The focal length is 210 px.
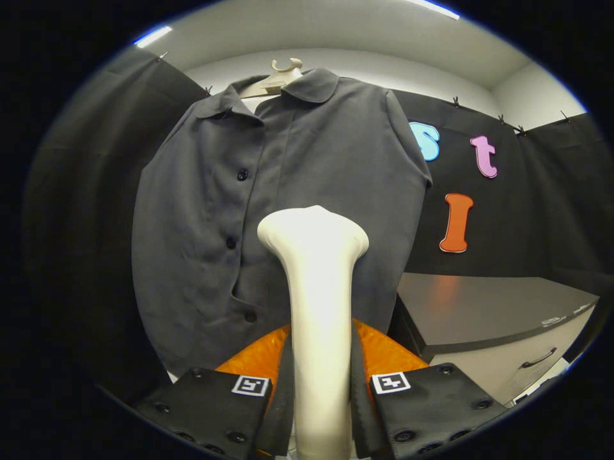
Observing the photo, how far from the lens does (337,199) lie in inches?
9.08

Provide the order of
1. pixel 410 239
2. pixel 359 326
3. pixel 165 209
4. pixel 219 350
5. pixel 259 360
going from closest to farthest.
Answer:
pixel 259 360 → pixel 359 326 → pixel 410 239 → pixel 219 350 → pixel 165 209

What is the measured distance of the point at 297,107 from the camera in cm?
25.6

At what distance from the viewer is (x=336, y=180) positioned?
235mm

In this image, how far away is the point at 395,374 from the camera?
0.060 m

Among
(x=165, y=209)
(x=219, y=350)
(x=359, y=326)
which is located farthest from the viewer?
(x=165, y=209)

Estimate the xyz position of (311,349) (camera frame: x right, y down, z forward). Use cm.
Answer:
(0.1, 7.4, 9.7)

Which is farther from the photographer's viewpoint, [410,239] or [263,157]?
[263,157]

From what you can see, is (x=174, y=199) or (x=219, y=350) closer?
(x=219, y=350)

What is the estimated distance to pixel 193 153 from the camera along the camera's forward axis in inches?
11.05

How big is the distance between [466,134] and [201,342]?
1411 millimetres

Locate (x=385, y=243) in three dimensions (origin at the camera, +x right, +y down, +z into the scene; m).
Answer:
(0.084, 0.016, 0.211)

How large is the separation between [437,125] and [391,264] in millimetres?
1096

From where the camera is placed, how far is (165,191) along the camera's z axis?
0.883 feet

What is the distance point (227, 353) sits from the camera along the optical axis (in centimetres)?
22.9

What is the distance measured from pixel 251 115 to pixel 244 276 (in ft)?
0.831

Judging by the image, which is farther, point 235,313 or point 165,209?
point 165,209

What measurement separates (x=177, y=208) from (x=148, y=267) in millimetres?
113

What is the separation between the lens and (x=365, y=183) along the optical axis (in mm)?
229

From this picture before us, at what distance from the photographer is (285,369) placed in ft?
0.258

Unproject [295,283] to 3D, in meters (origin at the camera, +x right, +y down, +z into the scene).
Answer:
(-0.008, 0.038, 0.126)

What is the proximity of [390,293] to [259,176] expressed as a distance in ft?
0.723

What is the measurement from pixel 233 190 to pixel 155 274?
0.612ft
